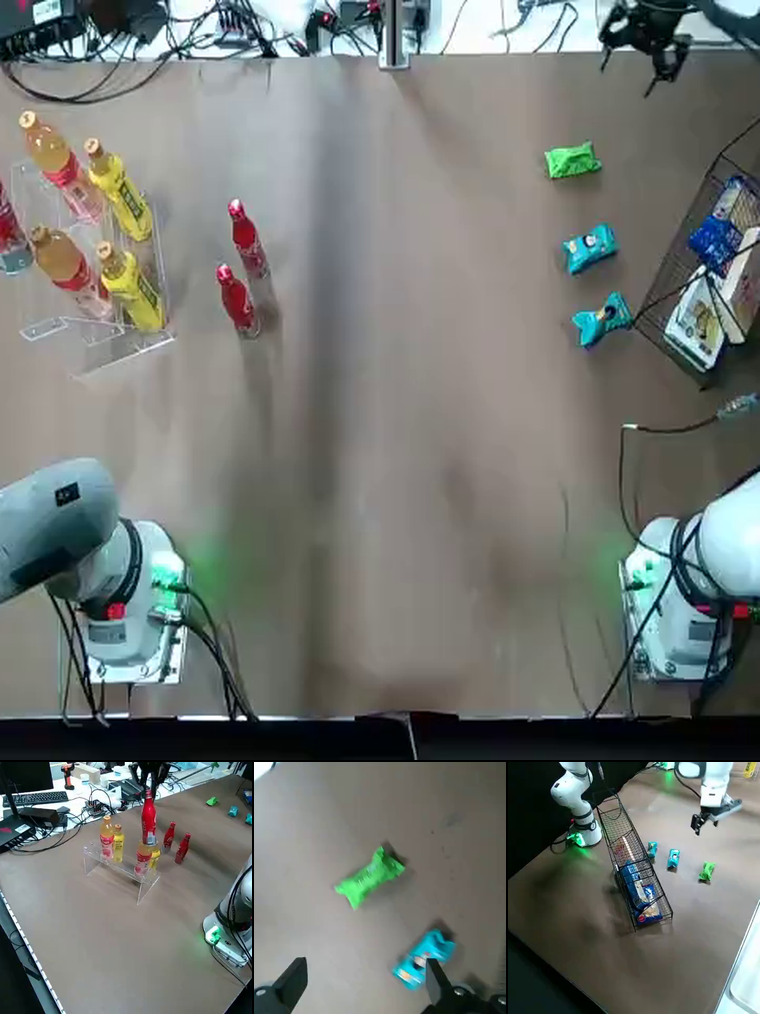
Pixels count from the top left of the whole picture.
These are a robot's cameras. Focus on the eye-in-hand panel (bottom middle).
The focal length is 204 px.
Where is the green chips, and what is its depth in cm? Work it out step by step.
Location: (369, 876)
Endpoints: (346, 899), (395, 855)
Size in pixels = sqrt((395 - 346)**2 + (899 - 855)**2) = 66 px
Physical size ~ 12.4 cm
Distance = focal length * physical size / size in pixels = 204 * 12.4 / 66 = 38.3 cm
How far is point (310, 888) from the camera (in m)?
0.412
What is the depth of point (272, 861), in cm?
41.0
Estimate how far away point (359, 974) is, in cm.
43.0
